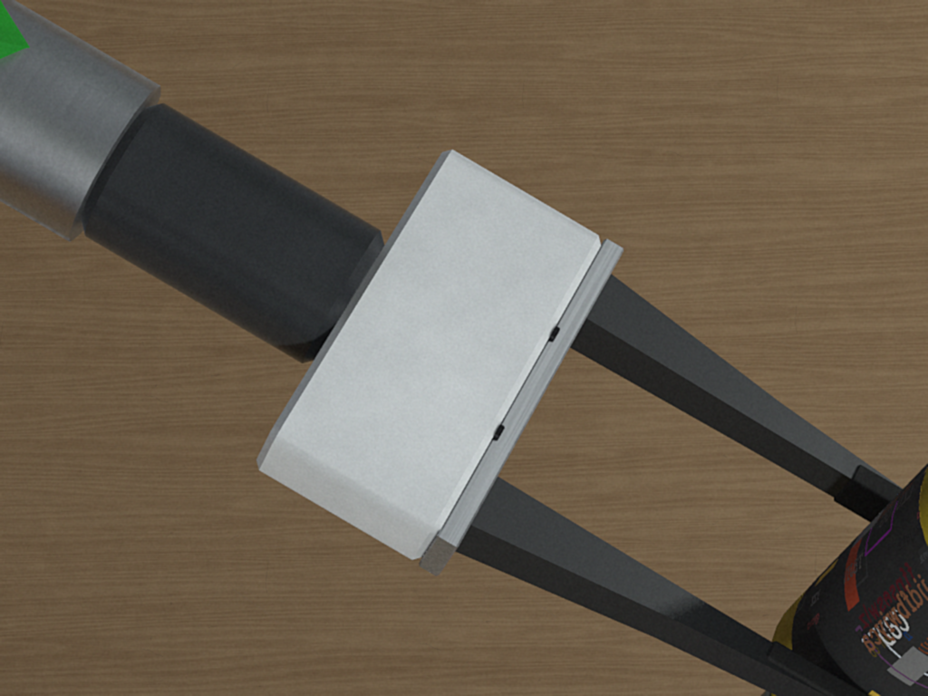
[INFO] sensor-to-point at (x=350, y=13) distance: 219 cm
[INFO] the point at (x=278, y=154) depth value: 214 cm
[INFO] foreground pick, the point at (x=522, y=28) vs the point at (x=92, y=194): The point at (x=92, y=194)
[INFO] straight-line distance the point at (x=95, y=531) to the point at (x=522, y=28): 48 cm
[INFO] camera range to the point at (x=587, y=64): 217 cm
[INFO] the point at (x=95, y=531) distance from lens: 202 cm
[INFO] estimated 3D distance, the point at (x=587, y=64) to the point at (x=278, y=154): 23 cm
